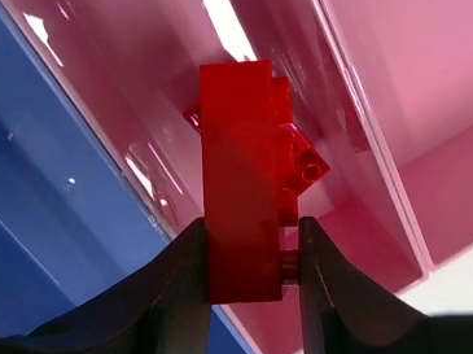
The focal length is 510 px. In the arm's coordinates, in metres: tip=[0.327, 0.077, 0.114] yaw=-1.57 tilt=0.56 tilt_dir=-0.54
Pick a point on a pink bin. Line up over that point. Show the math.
Pink bin: at (467, 9)
Where the gripper would land: (256, 229)
Gap right in the image ≈ 0.126 m
Gap up in the image ≈ 0.048 m
Image right, in the arm's axes = (cos(yaw), sin(yaw)) = (cos(-1.57), sin(-1.57)) = (0.001, -1.000)
Image up, in the arm's axes = (-sin(yaw), cos(yaw)) = (1.000, 0.001)
Move = gap right × image right + gap up × image up = 0.126 × (0.001, -1.000) + 0.048 × (1.000, 0.001) = (0.048, -0.126) m
New position = tip + move = (0.327, 0.077) + (0.048, -0.126) = (0.375, -0.049) m
Length of the move = √(0.048² + (-0.126)²) = 0.135 m
Lined up already (within 0.02 m)? 0.135 ≥ 0.02, so no
